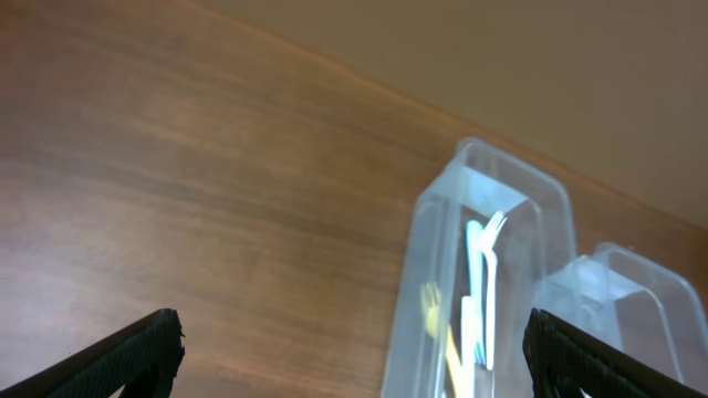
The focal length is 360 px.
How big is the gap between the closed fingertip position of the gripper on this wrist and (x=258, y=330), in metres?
0.221

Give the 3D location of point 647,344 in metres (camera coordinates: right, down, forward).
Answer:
(0.323, 0.159, 0.392)

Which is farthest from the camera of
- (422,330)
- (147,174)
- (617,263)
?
(617,263)

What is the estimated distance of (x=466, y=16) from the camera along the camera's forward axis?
0.397 metres

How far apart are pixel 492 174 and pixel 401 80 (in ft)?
0.637

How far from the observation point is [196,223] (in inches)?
12.21

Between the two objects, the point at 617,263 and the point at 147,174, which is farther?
the point at 617,263

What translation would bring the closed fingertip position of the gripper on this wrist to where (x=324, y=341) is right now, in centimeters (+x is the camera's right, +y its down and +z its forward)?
(-2.5, 8.6, 20.9)

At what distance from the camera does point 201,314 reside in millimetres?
279

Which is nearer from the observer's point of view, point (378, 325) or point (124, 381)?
point (124, 381)

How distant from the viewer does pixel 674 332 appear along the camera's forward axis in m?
0.369

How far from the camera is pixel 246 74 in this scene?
0.408m

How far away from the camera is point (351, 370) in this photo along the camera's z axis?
30.1cm

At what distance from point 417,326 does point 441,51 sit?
32.4 cm

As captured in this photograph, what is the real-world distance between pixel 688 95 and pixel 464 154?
330 millimetres

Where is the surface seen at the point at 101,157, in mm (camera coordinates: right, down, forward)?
(-218, -37, 306)

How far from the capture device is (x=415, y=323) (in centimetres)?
30.0

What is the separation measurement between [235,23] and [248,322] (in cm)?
35.4

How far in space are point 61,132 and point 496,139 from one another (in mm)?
512

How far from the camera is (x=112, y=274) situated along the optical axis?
269mm

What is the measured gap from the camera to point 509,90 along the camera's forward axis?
46.7 cm

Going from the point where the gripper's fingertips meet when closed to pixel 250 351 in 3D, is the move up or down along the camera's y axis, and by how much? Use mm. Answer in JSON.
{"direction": "down", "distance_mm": 84}

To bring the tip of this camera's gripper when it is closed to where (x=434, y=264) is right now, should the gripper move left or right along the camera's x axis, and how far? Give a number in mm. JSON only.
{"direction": "right", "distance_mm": 66}

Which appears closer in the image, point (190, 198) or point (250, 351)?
point (250, 351)

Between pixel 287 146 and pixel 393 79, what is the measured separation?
0.191 meters

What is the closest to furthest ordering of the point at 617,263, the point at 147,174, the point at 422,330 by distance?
the point at 422,330 → the point at 147,174 → the point at 617,263

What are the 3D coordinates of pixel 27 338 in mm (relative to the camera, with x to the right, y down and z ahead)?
(-216, 91, 235)
